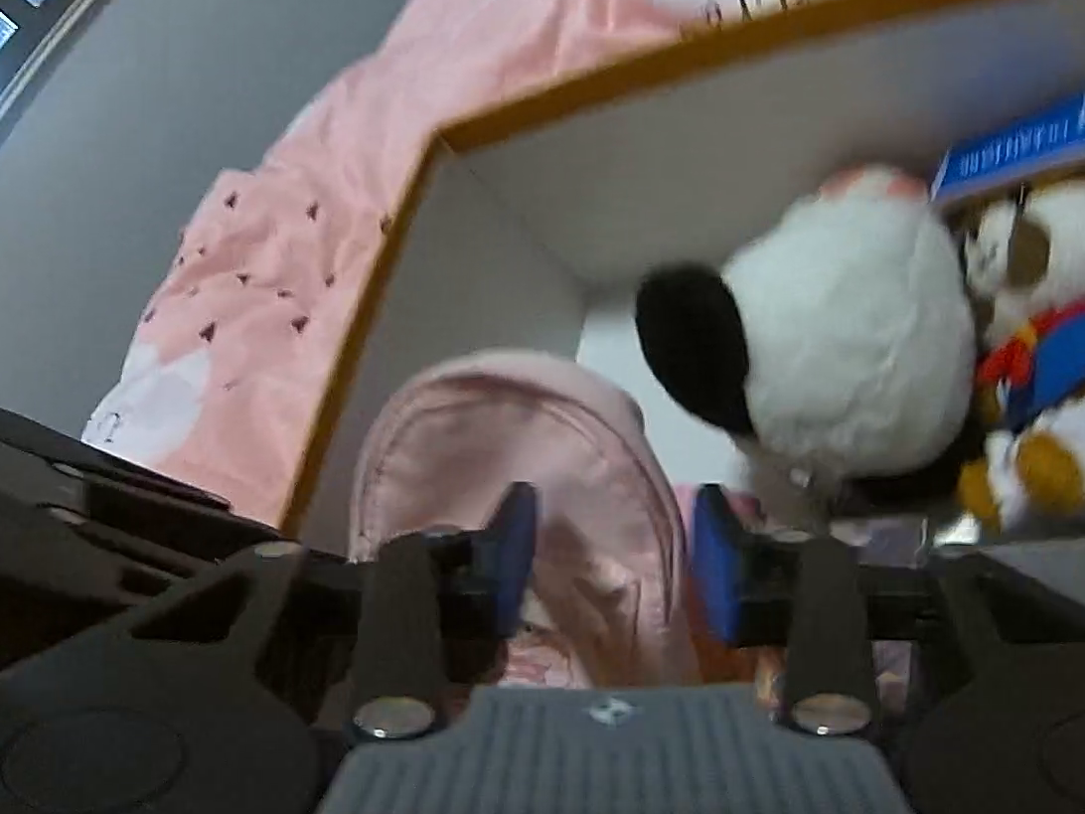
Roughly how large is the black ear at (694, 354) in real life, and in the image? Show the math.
Actual span ≈ 4.3 cm
Opposite edges: (676, 267), (710, 423)
Span in pixels = √((710 − 676)² + (423 − 267)²) = 160 px
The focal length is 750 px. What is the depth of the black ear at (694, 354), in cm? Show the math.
Distance = focal length × actual span ÷ span in pixels = 750 × 4.3 ÷ 160 = 20.2 cm
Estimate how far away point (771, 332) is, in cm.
18.5
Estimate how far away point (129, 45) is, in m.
1.138
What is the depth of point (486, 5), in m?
0.554
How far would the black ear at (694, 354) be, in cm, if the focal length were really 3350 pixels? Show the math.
Distance = focal length × actual span ÷ span in pixels = 3350 × 4.3 ÷ 160 = 90.0 cm
